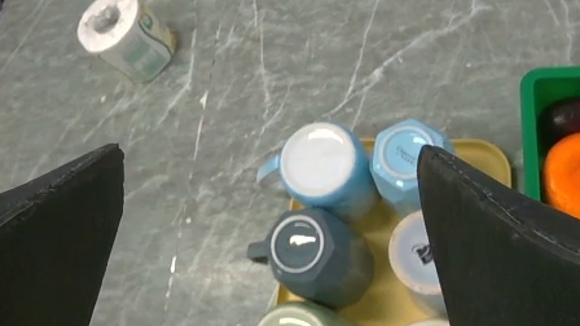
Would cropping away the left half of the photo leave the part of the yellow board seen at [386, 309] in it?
yes
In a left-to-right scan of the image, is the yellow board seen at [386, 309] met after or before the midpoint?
after
